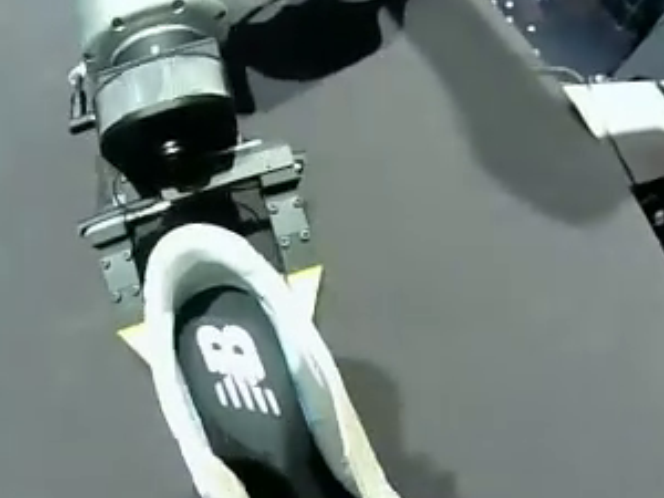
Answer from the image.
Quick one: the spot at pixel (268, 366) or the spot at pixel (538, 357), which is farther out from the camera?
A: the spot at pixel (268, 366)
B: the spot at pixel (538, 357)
B
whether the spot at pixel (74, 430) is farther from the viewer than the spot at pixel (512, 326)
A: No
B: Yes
A
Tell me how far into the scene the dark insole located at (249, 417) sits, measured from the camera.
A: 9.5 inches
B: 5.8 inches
A
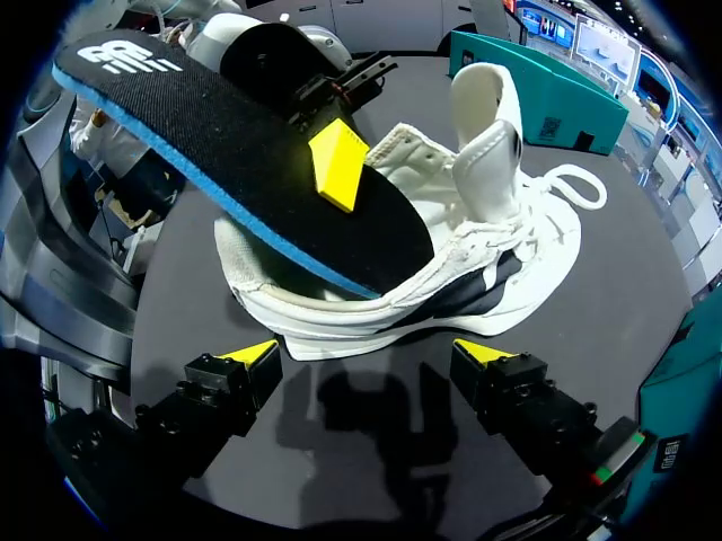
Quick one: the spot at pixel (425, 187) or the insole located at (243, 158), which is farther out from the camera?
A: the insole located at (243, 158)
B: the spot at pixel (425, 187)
B
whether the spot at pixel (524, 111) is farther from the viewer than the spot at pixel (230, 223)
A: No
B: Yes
B
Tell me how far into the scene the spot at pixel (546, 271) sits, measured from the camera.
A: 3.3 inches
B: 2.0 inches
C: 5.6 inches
C
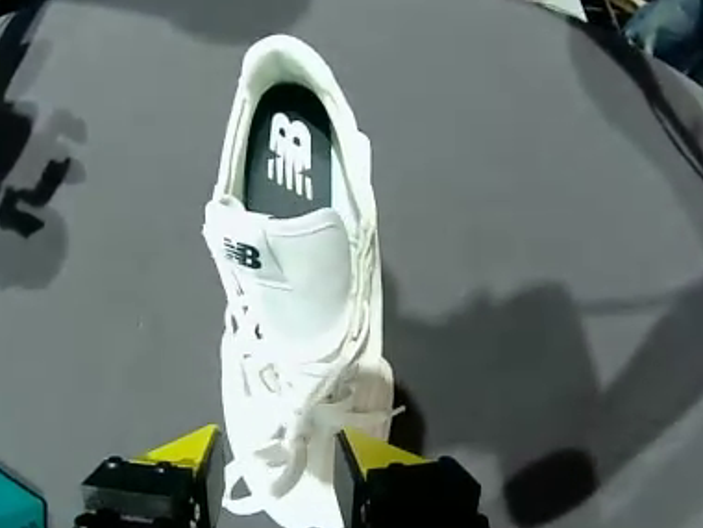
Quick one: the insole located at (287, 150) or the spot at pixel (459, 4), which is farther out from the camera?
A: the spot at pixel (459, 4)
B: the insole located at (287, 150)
A
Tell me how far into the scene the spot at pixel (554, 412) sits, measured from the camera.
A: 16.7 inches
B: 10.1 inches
B
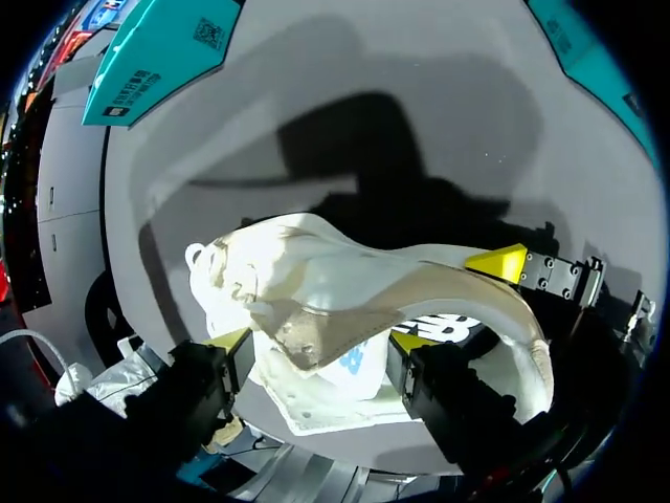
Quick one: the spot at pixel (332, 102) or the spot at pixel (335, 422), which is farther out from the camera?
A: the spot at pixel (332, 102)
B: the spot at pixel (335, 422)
A
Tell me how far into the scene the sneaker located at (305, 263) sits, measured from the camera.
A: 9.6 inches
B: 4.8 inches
B
